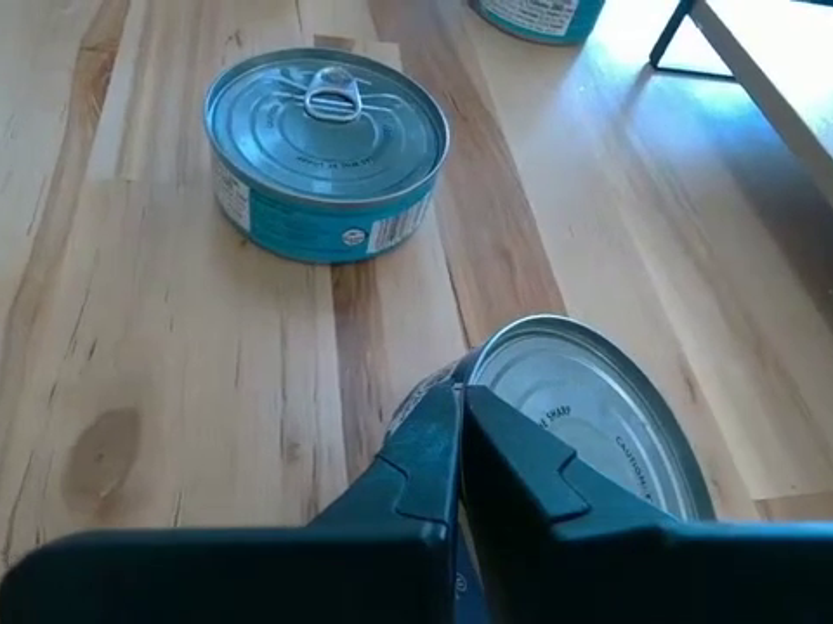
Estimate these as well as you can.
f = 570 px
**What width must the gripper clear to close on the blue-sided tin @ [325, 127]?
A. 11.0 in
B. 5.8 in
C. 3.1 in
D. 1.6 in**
C. 3.1 in

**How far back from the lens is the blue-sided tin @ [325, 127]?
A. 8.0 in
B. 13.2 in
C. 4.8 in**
A. 8.0 in

